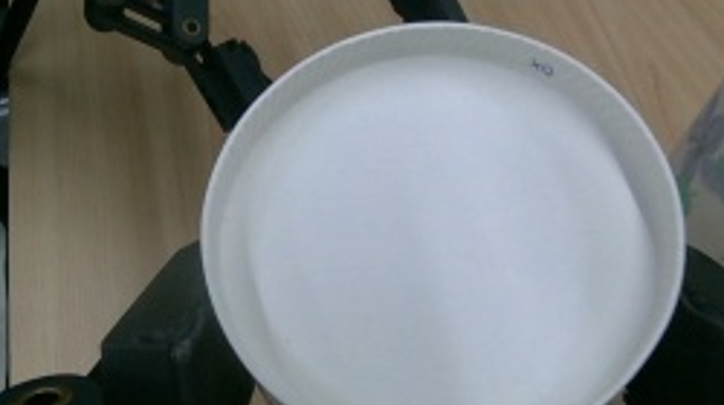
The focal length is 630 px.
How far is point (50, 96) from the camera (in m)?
0.365
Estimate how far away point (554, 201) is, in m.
0.080
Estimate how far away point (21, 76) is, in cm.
37.4
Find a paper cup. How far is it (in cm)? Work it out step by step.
Location: (444, 235)
Edge pixels: (247, 112), (600, 403)
Size in pixels = √((600 - 247)² + (403 - 112)²) = 457 px
Physical size ≈ 5.5 cm
Depth = focal length × physical size / size in pixels = 630 × 5.5 / 457 = 7.6 cm
